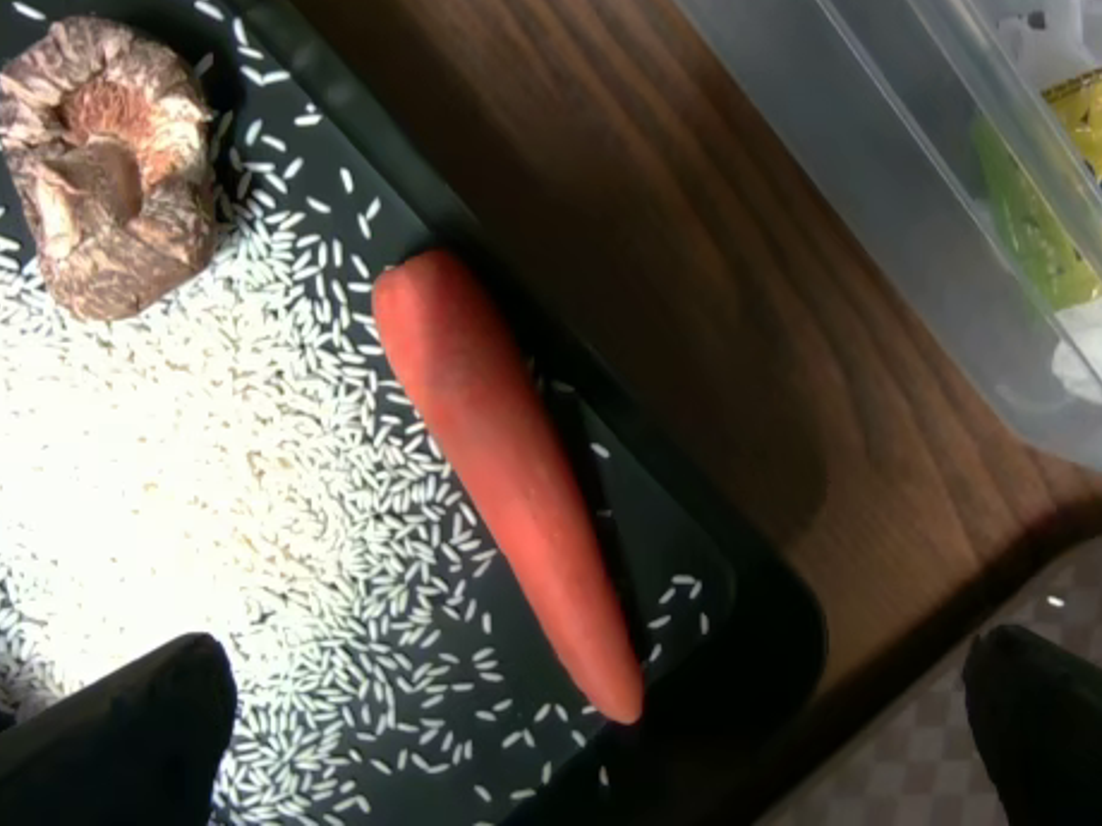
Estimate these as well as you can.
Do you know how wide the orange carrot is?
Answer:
about 0.025 m
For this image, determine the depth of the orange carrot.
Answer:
about 0.182 m
